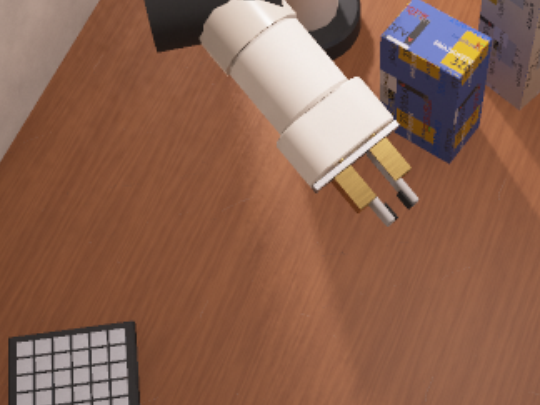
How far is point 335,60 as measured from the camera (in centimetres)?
137.0

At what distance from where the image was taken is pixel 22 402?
1.164 m

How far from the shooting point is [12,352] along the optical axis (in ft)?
3.923

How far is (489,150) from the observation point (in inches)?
50.81

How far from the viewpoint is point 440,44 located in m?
1.168

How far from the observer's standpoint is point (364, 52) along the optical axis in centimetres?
137.3

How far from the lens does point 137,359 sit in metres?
1.192

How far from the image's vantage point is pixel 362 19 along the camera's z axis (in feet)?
4.588

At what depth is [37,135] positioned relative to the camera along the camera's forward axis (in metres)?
1.347
